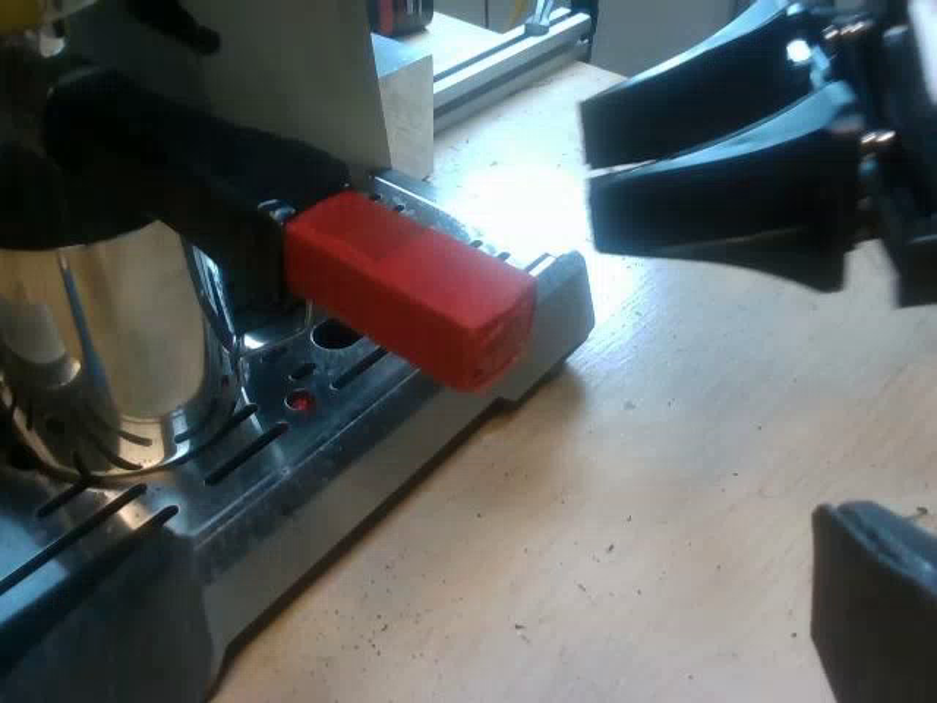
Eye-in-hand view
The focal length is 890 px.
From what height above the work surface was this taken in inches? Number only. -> 11.4
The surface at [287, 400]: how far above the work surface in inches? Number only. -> 2.2
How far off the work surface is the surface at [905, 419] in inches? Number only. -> 0.0
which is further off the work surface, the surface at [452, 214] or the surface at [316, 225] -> surface at [316, 225]
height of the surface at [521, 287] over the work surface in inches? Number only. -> 7.7
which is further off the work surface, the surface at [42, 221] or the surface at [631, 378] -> surface at [42, 221]
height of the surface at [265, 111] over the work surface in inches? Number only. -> 4.4
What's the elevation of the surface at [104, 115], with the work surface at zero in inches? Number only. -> 7.9
